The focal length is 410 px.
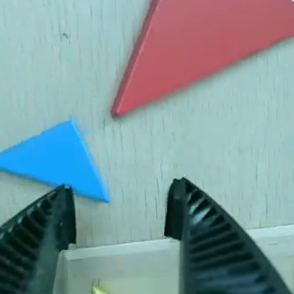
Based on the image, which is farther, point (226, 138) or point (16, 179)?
point (226, 138)

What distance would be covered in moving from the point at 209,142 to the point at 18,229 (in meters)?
0.097

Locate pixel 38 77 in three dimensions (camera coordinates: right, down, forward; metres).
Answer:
(-0.040, -0.026, 0.146)

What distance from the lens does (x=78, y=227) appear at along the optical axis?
16.1 cm

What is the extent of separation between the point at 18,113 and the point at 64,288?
72 mm

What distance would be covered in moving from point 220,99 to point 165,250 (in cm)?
6.8

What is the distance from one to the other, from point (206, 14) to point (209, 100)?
0.034 metres

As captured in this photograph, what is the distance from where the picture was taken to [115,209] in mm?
166

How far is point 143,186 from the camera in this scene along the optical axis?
0.169 m

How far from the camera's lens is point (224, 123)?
178mm

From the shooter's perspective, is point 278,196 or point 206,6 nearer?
point 206,6

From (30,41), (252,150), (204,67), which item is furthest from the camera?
(252,150)

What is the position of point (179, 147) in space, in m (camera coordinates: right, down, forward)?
(0.014, 0.000, 0.172)

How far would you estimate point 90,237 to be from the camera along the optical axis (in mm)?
163

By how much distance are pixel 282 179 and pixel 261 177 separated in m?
0.011

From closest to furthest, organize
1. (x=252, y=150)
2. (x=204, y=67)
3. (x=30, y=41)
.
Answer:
(x=30, y=41), (x=204, y=67), (x=252, y=150)

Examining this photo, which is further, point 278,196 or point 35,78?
point 278,196

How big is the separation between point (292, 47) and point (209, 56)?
0.142 feet

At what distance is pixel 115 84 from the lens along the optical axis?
0.516 ft

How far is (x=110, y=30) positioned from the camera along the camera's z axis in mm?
153

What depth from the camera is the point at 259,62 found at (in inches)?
7.06

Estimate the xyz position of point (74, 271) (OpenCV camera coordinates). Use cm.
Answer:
(-2.9, 4.9, 16.0)

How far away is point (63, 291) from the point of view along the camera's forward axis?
161 millimetres
